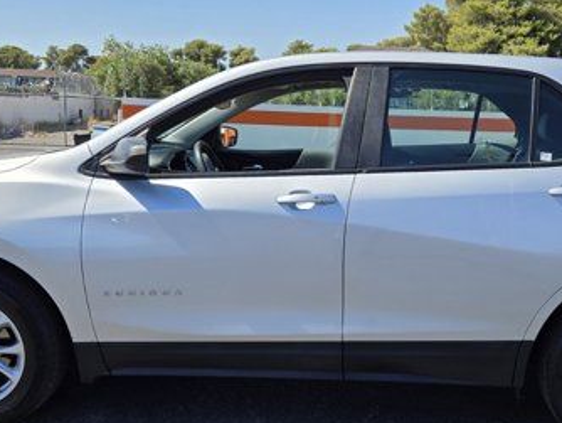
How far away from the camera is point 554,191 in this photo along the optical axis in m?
3.37

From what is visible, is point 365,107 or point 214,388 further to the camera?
point 214,388

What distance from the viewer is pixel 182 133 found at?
405 centimetres

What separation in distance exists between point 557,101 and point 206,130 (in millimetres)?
1794

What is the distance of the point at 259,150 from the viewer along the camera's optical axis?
4868 mm

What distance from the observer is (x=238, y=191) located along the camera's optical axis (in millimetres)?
3528

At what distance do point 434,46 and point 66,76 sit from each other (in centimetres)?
2547

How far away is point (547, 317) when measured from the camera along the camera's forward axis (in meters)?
3.42

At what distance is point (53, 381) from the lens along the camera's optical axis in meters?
3.68

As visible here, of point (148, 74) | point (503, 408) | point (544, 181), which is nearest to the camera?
point (544, 181)

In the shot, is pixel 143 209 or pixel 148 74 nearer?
pixel 143 209

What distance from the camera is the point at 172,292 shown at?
11.6 ft

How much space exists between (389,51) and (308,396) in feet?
6.06

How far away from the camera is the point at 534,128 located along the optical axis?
139 inches

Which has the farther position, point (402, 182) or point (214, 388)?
point (214, 388)

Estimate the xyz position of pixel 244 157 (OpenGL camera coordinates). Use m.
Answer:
(-0.22, 0.32, -4.77)

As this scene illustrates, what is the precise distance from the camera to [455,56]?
3755 mm

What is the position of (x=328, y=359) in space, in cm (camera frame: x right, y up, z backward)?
(22, -67, -352)

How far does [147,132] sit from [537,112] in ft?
5.89

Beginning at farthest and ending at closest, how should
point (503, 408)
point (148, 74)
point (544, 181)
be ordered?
point (148, 74) > point (503, 408) > point (544, 181)

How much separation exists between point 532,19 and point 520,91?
3754cm

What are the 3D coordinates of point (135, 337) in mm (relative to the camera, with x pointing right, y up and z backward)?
(-661, -576, -3600)

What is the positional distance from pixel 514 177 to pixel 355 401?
4.88 ft
